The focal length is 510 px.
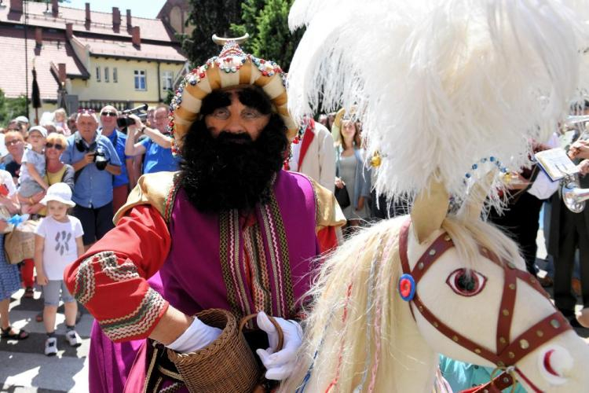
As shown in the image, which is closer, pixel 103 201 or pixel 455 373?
pixel 455 373

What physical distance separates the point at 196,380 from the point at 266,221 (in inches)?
24.2

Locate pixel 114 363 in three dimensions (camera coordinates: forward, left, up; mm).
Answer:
(1889, 671, -621)

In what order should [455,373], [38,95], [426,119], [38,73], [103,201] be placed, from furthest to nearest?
1. [38,73]
2. [38,95]
3. [103,201]
4. [455,373]
5. [426,119]

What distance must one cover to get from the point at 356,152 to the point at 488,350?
4593 millimetres

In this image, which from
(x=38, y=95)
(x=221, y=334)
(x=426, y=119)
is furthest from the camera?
(x=38, y=95)

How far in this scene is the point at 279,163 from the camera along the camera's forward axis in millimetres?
2066

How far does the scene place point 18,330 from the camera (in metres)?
4.44

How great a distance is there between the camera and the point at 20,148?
5.98 metres

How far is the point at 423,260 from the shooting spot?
45.3 inches

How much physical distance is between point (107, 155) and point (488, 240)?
4.87 meters

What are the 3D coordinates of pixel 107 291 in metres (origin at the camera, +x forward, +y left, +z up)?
(1.41, 0.52, -0.26)

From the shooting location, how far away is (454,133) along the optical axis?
1.02 metres

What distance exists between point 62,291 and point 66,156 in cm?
149

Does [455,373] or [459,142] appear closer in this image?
[459,142]

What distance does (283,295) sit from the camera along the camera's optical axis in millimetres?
1810

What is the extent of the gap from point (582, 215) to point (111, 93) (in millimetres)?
34210

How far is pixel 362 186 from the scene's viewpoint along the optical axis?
205 inches

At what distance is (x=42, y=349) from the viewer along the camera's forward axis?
4.24 m

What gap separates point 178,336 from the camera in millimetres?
1493

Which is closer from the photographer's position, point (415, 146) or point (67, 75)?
point (415, 146)

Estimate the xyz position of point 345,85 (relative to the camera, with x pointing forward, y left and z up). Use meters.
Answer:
(1.18, -0.12, 0.26)

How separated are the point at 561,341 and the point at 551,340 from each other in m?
0.02
